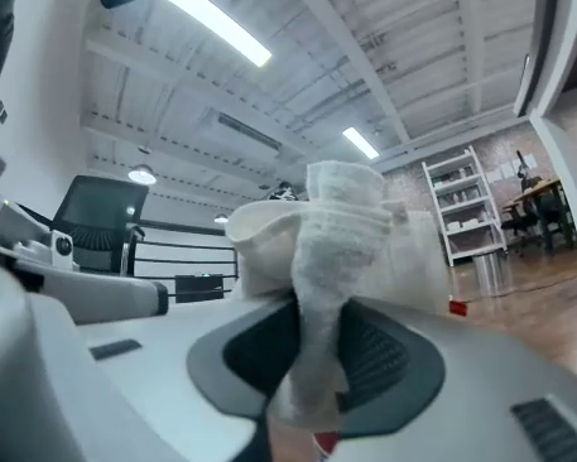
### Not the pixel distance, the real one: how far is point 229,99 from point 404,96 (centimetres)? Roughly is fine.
307

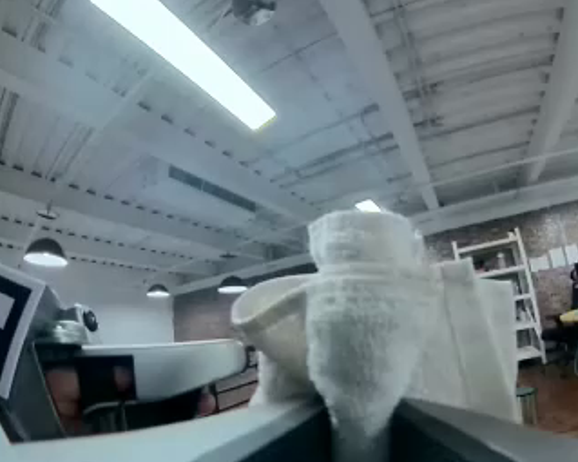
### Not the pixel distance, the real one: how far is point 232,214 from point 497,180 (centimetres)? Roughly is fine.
428

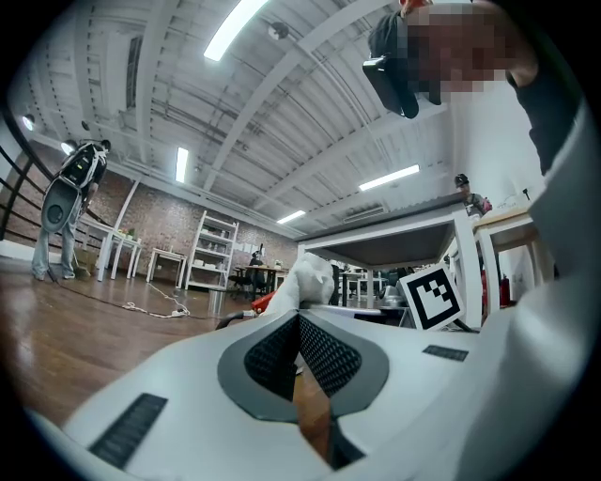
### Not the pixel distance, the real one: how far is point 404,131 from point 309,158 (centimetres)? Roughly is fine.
201

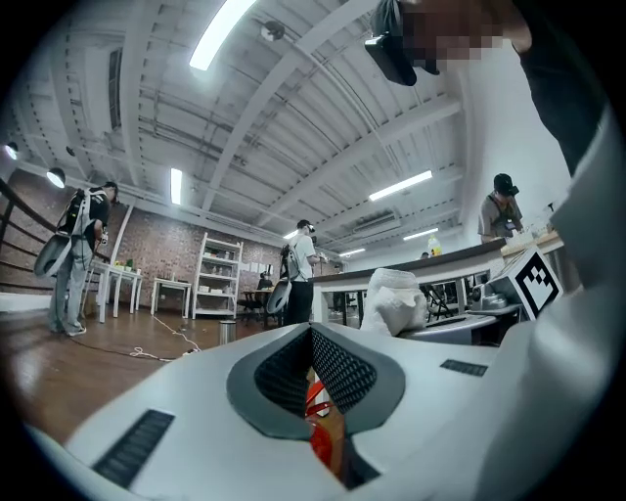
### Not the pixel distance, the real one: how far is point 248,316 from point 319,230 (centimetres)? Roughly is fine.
346

